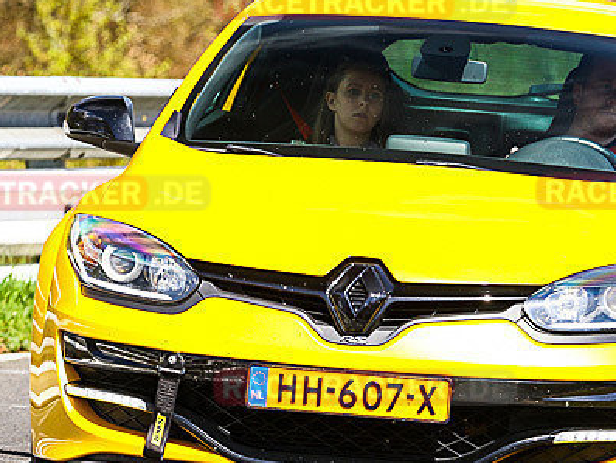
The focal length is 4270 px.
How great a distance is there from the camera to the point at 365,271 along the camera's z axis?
11.1 meters

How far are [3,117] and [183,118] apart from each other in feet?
22.5

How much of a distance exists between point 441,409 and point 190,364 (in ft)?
2.31

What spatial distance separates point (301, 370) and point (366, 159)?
175 centimetres

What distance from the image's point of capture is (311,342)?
433 inches

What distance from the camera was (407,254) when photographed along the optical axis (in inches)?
439

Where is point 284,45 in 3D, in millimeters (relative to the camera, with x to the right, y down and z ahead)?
(-78, -619, 14260)

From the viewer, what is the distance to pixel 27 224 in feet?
67.2

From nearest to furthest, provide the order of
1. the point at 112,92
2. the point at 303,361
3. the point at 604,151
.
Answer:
1. the point at 303,361
2. the point at 604,151
3. the point at 112,92

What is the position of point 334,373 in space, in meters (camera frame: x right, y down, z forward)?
(0.07, 0.37, 11.01)

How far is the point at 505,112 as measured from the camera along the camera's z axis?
1516 cm

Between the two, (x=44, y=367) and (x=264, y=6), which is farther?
(x=264, y=6)

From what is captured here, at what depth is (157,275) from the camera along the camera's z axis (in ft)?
37.5

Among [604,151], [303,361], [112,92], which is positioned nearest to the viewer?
[303,361]

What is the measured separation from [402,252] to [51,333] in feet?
4.00

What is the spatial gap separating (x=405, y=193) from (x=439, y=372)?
1099 millimetres

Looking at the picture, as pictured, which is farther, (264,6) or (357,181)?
(264,6)

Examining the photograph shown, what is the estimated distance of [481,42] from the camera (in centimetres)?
1404

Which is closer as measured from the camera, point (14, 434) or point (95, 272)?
point (95, 272)

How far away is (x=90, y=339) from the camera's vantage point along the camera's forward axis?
457 inches

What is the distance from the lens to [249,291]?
11.2 meters

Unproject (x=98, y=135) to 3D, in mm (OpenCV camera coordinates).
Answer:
(-658, -300, 13417)

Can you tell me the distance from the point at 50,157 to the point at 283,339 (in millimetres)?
9884
